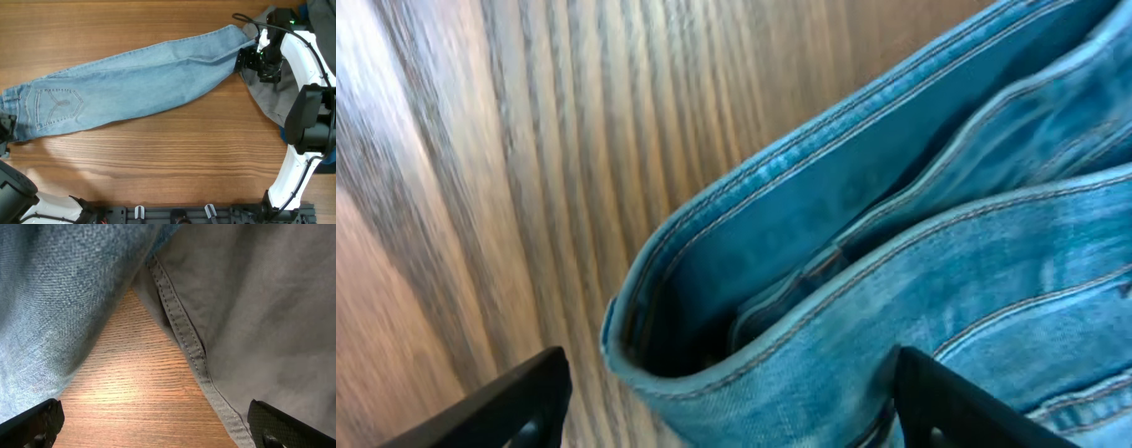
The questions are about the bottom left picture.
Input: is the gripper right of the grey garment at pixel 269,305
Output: no
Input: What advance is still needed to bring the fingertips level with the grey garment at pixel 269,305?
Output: The approach-axis offset between the TCP and the grey garment at pixel 269,305 is 0.029 meters.
